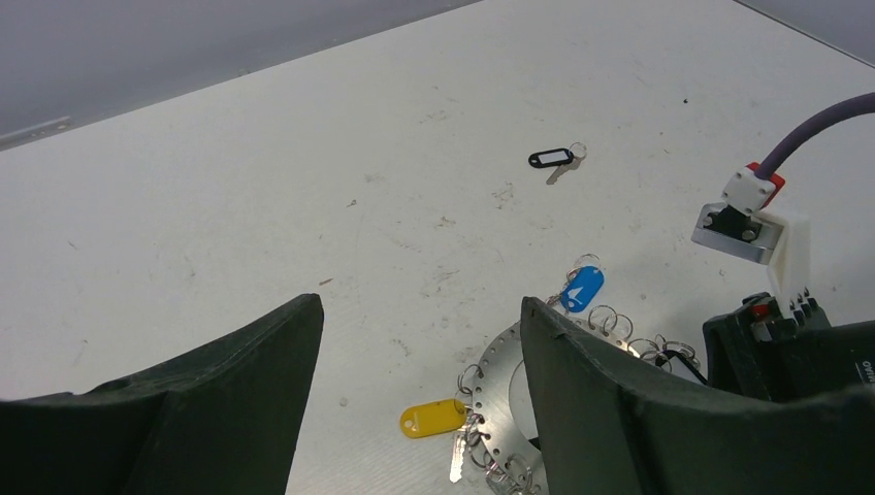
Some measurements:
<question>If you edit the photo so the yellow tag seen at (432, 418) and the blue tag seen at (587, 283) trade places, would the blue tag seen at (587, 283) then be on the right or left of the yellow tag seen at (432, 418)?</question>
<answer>left</answer>
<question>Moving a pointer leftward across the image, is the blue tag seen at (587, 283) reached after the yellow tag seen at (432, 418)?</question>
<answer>no</answer>
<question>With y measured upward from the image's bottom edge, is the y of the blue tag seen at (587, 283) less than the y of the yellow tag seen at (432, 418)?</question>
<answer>no</answer>
